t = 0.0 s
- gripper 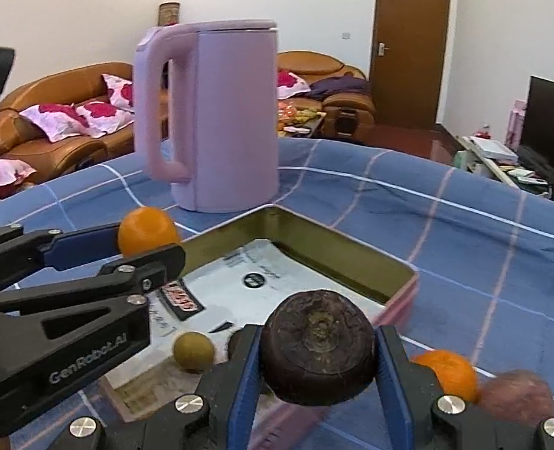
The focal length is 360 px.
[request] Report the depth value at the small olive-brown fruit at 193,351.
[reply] It's roughly 20.0 cm from the lens.
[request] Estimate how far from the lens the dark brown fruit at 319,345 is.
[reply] 10.4 cm.
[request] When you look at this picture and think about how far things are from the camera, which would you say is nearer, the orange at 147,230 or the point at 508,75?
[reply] I'd say the orange at 147,230.
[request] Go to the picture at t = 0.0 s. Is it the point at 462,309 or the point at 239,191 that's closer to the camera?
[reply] That's the point at 462,309.
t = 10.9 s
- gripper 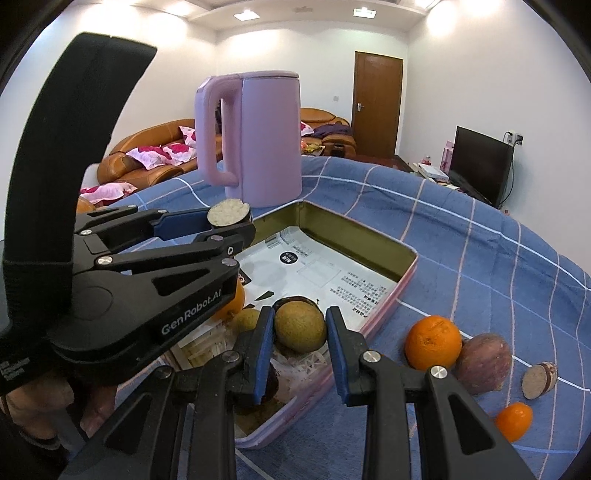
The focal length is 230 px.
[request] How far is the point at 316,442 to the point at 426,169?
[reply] roughly 213.6 cm
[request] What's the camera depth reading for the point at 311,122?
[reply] The point at 311,122 sits about 314.5 cm away.
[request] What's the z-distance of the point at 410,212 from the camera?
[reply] The depth is 29.3 cm.
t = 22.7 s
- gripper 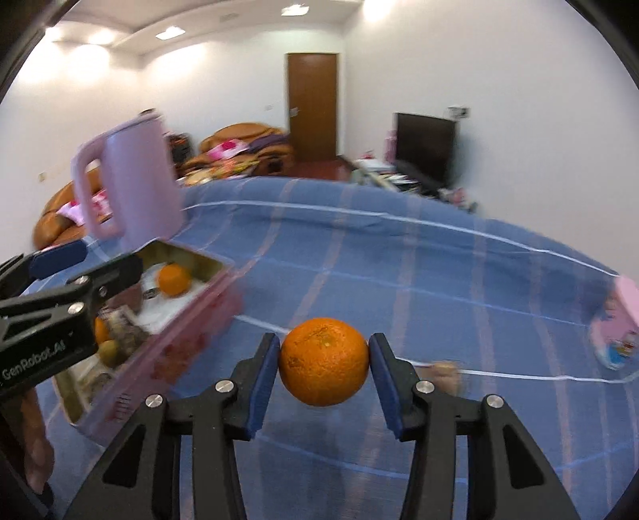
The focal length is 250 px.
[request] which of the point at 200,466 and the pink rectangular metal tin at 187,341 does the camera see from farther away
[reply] I'd go with the pink rectangular metal tin at 187,341.
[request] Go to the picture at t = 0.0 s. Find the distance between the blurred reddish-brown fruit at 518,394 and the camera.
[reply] Looks like 13.9 cm.
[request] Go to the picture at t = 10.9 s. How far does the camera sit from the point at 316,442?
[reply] 10.4 cm, roughly.
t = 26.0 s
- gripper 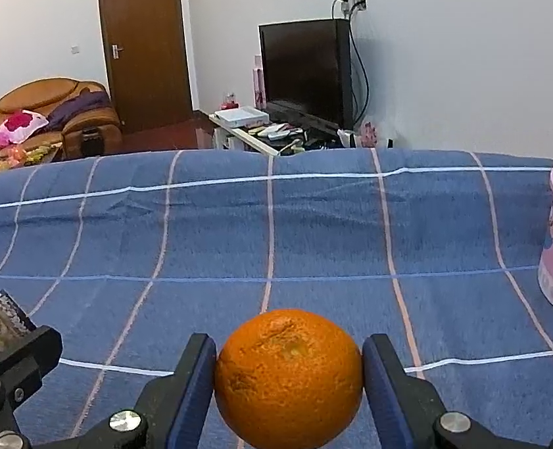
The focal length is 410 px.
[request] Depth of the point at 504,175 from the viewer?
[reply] It's roughly 29.3 cm from the lens.
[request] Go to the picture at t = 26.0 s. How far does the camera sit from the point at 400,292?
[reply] Around 25.7 cm.
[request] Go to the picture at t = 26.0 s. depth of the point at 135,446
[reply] Looks like 6.8 cm.
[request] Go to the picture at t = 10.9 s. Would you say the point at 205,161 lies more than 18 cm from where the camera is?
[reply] yep
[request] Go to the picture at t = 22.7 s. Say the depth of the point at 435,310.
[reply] Maybe 22.3 cm.
